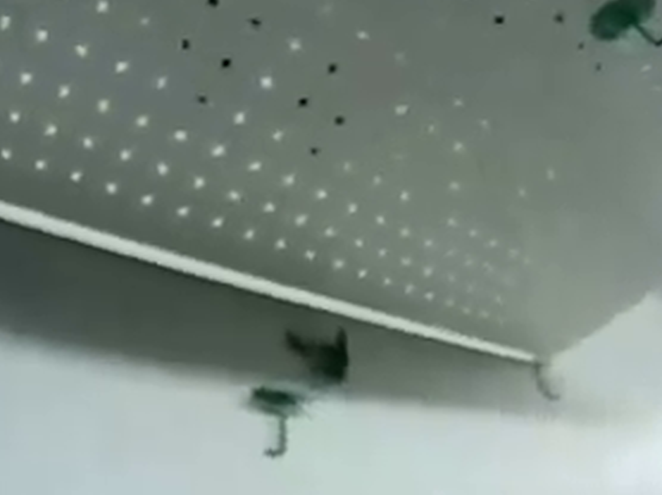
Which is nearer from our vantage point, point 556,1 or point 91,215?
point 556,1

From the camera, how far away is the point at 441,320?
0.477 meters

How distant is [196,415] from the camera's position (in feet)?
0.957

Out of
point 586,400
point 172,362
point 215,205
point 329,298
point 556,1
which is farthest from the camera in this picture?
point 586,400

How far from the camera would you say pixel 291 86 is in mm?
271

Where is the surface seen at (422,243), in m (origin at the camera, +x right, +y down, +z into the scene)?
(0.070, -0.003, 0.388)

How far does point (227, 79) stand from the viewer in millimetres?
262

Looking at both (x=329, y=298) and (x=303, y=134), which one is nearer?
(x=303, y=134)

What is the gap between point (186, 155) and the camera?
0.962ft

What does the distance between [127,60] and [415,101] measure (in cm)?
16.6

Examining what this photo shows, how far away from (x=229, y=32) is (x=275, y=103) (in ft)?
0.173

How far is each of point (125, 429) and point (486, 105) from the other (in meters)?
0.283

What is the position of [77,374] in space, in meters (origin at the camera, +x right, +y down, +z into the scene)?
(-0.152, 0.062, 0.262)

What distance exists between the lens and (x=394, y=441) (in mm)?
368

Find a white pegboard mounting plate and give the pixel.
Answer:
(334, 67)

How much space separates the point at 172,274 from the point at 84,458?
0.148 metres

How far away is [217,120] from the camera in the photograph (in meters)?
0.280

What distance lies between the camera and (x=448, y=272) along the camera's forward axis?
421mm
